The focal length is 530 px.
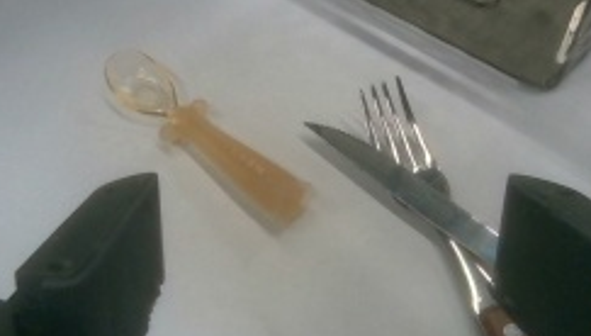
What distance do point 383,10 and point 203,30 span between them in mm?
101

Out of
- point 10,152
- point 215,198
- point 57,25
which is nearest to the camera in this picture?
point 215,198

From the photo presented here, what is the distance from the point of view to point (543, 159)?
0.738ft

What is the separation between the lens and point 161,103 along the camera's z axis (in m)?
0.265

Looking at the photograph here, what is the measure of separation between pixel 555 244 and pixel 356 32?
0.217 meters

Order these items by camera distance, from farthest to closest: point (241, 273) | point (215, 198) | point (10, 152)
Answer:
point (10, 152), point (215, 198), point (241, 273)

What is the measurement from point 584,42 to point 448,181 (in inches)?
3.49

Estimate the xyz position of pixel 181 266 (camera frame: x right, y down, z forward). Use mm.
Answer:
(-46, 39, 210)

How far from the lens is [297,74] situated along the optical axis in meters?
0.269

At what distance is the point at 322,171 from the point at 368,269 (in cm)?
5.0

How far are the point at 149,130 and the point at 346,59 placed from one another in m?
0.105

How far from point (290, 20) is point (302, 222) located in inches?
5.12

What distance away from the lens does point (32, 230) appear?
227 mm

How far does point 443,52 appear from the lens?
0.268 metres

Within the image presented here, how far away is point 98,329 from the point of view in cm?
6.7

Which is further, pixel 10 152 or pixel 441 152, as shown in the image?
pixel 10 152

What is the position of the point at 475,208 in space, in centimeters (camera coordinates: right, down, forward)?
(7.2, 1.6, 21.4)

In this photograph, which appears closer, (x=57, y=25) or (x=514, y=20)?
(x=514, y=20)

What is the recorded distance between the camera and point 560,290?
83mm

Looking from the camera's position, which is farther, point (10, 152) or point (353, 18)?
point (353, 18)

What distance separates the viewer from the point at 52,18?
0.318 m

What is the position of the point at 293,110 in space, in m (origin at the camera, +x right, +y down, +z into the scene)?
(-0.001, -0.027, 0.255)

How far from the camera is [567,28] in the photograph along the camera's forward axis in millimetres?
217
